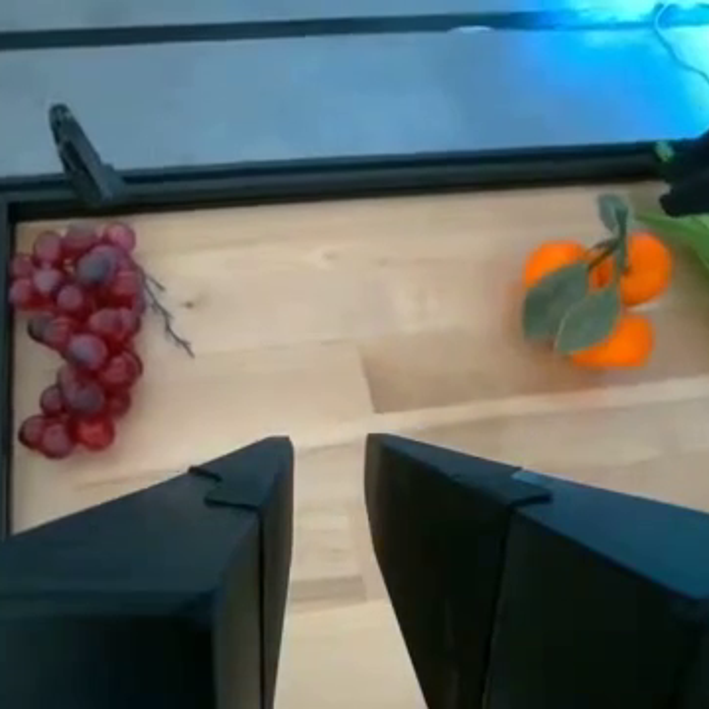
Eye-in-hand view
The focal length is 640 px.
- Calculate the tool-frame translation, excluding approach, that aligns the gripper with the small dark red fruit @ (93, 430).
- 9.0 cm left, 7.7 cm down.
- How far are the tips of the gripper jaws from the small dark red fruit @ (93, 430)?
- About 21.0 cm.
